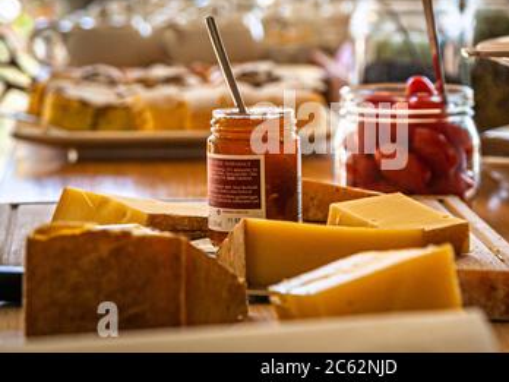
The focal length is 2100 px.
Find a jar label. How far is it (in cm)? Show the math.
Position in the image: (234, 189)
Edges: (225, 231), (242, 155)
Apparent span = √((242 − 225)² + (231 − 155)²) = 78 px
Real span ≈ 5.2 cm
Depth = focal length × real span ÷ apparent span = 2100 × 5.2 ÷ 78 = 140.0 cm
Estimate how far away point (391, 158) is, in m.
1.615
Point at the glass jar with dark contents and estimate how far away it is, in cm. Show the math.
Position in the image: (252, 167)
Edges: (220, 242), (265, 107)
Apparent span = √((265 − 220)² + (242 − 107)²) = 142 px
Real span ≈ 9.4 cm
Depth = focal length × real span ÷ apparent span = 2100 × 9.4 ÷ 142 = 139.0 cm
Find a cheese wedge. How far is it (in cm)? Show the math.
Position in the image: (303, 248)
Edges: (218, 255), (430, 236)
Apparent span = √((430 − 218)² + (255 − 236)²) = 213 px
Real span ≈ 13.2 cm
Depth = focal length × real span ÷ apparent span = 2100 × 13.2 ÷ 213 = 130.1 cm
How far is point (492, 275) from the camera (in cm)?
127.8
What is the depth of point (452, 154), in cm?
164.3
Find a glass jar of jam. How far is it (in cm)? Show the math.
Position in the image: (407, 141)
Edges: (337, 130), (479, 151)
Apparent span = √((479 − 337)² + (151 − 130)²) = 144 px
Real span ≈ 11.1 cm
Depth = focal length × real span ÷ apparent span = 2100 × 11.1 ÷ 144 = 161.9 cm
